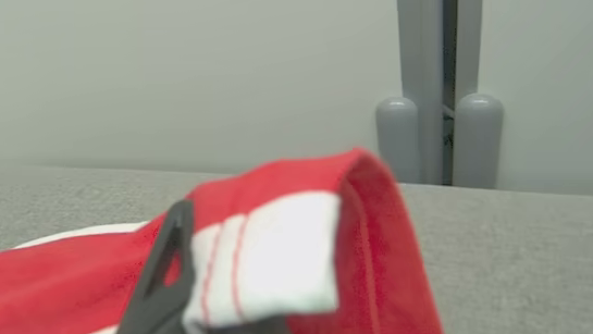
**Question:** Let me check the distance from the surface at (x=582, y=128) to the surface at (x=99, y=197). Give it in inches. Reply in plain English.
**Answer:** The surface at (x=99, y=197) lies at a distance from the surface at (x=582, y=128) of about 17 in.

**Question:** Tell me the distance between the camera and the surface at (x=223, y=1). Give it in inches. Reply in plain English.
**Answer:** The z-distance from the camera to the surface at (x=223, y=1) is 20 in.

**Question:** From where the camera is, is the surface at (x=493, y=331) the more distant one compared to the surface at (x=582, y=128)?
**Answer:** no

